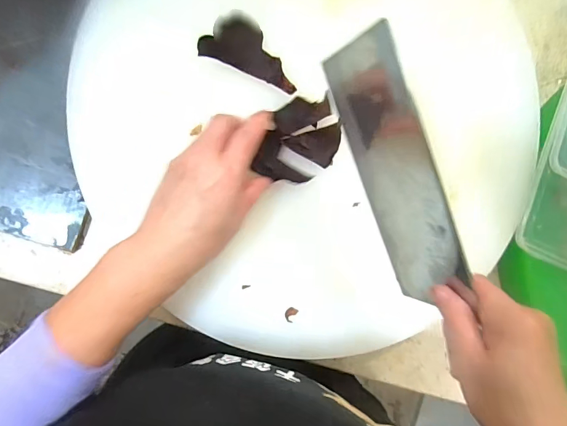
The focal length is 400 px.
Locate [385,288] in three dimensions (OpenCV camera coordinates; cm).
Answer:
(9.0, 6.6, 35.2)

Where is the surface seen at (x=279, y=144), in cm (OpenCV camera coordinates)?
(-0.4, -5.9, 34.8)

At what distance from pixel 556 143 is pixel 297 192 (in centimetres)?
25.9

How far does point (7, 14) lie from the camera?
352 mm

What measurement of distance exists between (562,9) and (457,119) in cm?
21.3

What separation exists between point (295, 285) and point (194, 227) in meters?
0.123

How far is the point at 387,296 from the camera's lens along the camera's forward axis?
1.156 ft

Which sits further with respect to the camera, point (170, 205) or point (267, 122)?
point (267, 122)

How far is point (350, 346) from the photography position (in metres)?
0.361

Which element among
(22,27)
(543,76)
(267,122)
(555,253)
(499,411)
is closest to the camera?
(499,411)

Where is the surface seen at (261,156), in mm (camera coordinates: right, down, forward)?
(-19, -48, 344)

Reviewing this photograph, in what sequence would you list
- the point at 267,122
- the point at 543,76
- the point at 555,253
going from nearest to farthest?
the point at 267,122 < the point at 555,253 < the point at 543,76

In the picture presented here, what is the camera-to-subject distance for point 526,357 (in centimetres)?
23.6

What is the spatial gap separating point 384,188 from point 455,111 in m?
0.138

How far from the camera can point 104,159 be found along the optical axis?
0.331m

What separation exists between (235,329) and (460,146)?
10.58 inches

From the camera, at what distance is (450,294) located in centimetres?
27.2

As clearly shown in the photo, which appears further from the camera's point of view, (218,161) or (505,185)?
(505,185)

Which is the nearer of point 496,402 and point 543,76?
point 496,402

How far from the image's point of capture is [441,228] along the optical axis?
26.5cm

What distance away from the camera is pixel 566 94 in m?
0.388

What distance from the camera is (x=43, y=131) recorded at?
1.202 feet

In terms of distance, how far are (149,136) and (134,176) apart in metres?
0.036
